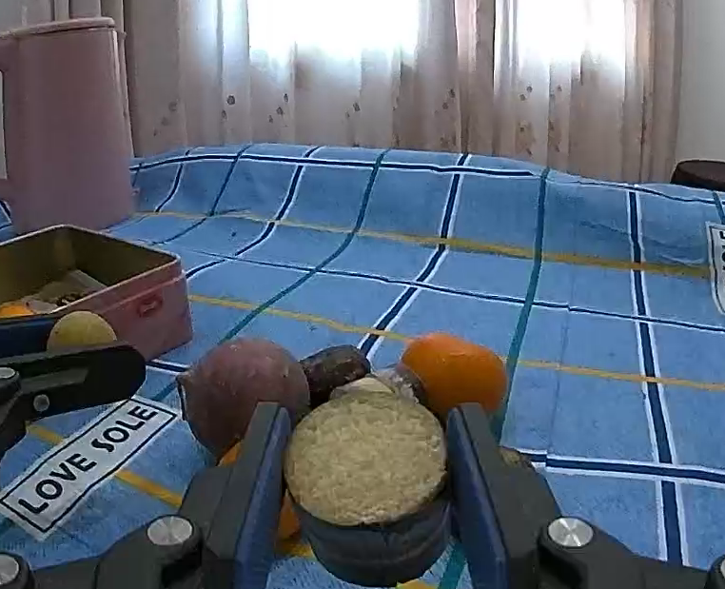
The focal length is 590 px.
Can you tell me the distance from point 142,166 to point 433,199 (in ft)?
1.19

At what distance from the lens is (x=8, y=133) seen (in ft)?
1.63

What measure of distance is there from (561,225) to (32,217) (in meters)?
0.49

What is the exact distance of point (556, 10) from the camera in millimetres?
1708

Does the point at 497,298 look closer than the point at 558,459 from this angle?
No

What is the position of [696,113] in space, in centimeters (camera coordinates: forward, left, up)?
(217.5, -147.0, 77.8)

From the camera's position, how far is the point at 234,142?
3.995ft

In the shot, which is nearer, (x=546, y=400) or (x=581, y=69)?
(x=546, y=400)

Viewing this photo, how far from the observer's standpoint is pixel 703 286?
0.38 meters

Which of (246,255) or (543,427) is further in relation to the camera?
(246,255)

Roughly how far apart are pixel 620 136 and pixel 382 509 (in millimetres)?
2249

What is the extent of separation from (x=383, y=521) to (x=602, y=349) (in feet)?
0.81

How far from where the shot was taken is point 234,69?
1.18 meters

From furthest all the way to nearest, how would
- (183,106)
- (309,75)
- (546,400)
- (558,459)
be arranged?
(309,75) > (183,106) > (546,400) > (558,459)

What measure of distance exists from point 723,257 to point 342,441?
0.39 metres

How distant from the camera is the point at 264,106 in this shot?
1.27m

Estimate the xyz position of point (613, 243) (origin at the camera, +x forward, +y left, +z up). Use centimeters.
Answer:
(41.8, -19.2, 3.8)

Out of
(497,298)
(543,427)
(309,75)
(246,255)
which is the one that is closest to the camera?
(543,427)

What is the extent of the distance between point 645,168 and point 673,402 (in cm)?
225.3

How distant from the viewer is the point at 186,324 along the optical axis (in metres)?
0.33

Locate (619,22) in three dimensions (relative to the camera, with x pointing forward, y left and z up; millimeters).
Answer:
(1875, -972, 1014)

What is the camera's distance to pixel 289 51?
4.199 ft

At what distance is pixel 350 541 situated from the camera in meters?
0.10
